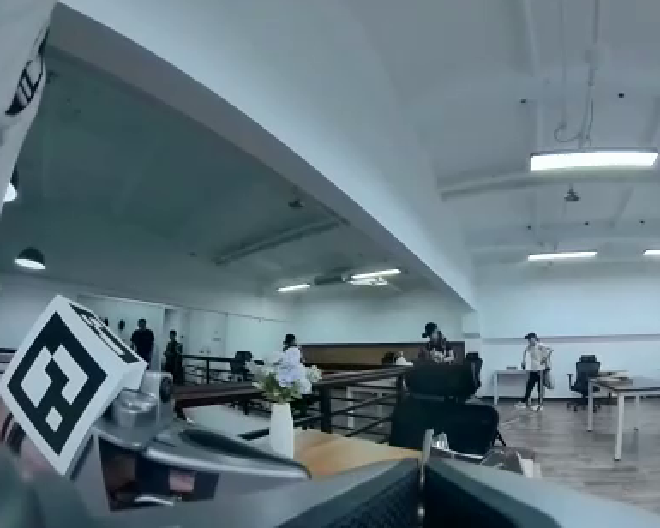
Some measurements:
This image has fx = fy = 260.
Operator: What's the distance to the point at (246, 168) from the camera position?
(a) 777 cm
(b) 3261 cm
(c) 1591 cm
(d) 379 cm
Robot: d
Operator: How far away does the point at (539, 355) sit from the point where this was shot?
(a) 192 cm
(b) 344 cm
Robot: b
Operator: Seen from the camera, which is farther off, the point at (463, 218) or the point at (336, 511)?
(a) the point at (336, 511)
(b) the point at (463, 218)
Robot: b
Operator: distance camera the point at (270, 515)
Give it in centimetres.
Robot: 5 cm
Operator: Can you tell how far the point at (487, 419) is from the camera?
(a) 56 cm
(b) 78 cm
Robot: b
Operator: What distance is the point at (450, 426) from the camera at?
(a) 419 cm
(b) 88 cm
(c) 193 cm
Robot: b
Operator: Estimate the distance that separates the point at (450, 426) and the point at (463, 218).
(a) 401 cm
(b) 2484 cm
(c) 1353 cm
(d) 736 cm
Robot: a
